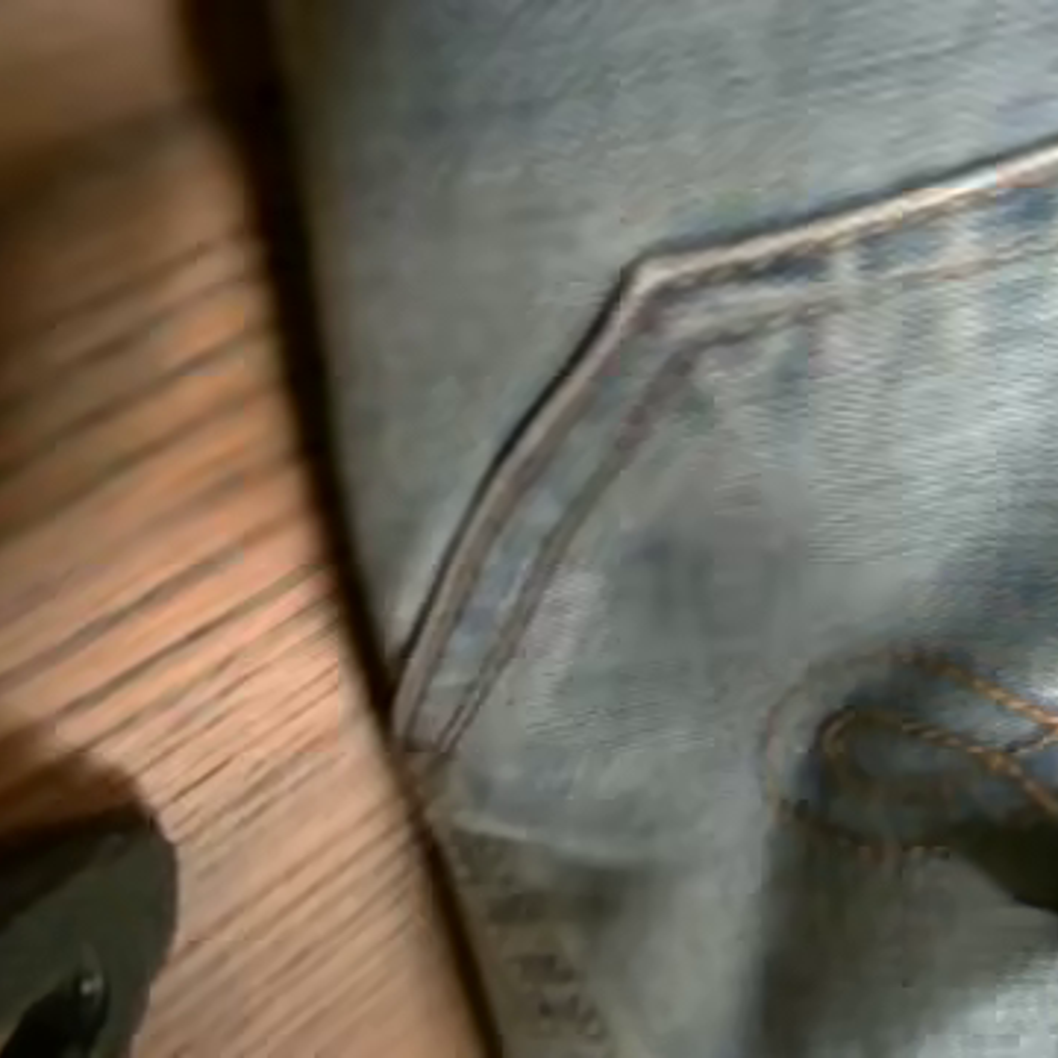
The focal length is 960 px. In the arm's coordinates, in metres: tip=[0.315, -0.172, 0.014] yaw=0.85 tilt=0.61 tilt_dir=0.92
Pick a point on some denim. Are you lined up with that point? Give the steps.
Denim: at (956, 504)
Spot straight below the gripper: (521, 770)
Gap right in the picture ≈ 0.047 m
Gap up in the picture ≈ 0.028 m
Picture right, in the arm's axes = (cos(yaw), sin(yaw)) = (cos(0.85), sin(0.85)) = (0.660, 0.751)
Picture up, in the arm's axes = (-sin(yaw), cos(yaw)) = (-0.751, 0.660)
Move = gap right × picture right + gap up × picture up = 0.047 × (0.660, 0.751) + 0.028 × (-0.751, 0.660) = (0.010, 0.054) m
Target = tip + move = (0.315, -0.172) + (0.010, 0.054) = (0.325, -0.118) m
Distance to move = √(0.010² + 0.054²) = 0.055 m
Lined up (within 0.02 m)? 0.055 ≥ 0.02, so no
